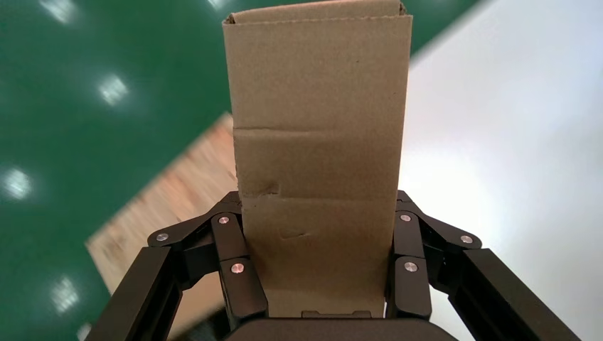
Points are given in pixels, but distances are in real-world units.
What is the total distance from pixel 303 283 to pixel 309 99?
0.229 feet

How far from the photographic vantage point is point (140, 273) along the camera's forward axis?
90 mm

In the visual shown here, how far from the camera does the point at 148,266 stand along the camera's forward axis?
0.307ft

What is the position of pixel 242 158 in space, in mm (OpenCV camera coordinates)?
(-20, -5, 103)

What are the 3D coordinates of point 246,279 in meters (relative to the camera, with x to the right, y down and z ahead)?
(-0.016, 0.031, 0.091)

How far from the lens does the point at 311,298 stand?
4.81 inches

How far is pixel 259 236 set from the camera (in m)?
0.114

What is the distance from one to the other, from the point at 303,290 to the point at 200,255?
0.137ft

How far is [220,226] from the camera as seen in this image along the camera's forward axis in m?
0.118

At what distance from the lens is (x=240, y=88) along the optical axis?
95mm

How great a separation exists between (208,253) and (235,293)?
34mm

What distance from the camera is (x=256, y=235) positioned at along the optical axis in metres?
0.114

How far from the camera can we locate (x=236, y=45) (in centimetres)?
9.1

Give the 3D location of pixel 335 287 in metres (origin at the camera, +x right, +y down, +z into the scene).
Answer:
(0.013, 0.044, 0.119)

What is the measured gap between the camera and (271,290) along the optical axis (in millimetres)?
123

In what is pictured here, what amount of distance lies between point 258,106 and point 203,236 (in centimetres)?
5.6
